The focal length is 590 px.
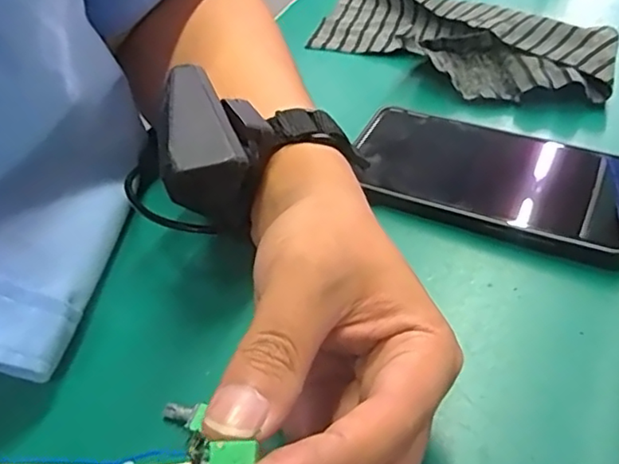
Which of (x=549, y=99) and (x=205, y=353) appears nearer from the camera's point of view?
(x=205, y=353)

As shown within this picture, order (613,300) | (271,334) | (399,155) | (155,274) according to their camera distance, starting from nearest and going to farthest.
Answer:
(271,334) → (613,300) → (155,274) → (399,155)

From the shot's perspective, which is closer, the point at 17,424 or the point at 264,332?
the point at 264,332

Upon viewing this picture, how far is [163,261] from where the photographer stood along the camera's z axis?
0.314m

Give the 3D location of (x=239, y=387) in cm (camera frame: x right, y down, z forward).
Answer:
(-1.9, 4.3, 16.2)

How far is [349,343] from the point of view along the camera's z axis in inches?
7.83

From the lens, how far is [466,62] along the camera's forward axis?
425 millimetres

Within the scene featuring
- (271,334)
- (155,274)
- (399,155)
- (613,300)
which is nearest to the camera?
(271,334)

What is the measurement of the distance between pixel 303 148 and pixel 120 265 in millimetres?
113

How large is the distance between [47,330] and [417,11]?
36.4cm

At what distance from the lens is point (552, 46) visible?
15.33 inches

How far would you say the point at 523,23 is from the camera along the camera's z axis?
40.1 centimetres

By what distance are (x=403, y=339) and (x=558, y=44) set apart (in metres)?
0.289

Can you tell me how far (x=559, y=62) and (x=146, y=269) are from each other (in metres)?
0.286

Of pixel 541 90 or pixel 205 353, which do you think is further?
pixel 541 90

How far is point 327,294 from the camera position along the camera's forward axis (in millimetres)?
187

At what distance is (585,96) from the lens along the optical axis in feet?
1.208

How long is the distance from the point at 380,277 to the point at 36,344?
0.481 feet

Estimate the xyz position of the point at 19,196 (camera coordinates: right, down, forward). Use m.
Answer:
(-0.126, -0.015, 0.277)

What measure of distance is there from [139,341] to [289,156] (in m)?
0.114

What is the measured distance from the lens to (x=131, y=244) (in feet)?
1.044

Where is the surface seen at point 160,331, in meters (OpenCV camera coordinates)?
(-0.071, 0.049, 0.291)

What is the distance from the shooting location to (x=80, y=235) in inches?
11.70
